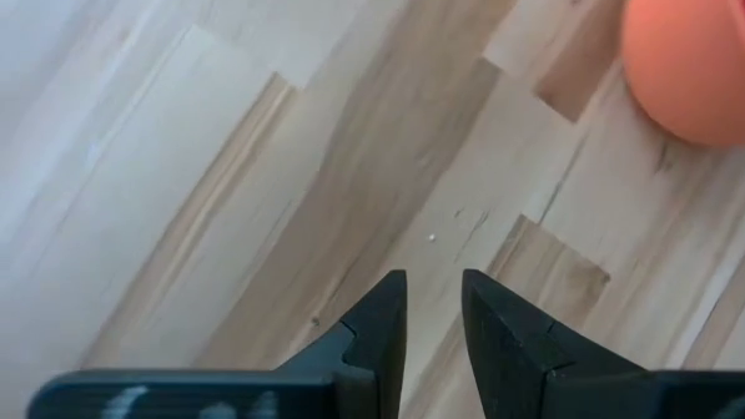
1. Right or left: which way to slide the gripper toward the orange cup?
right
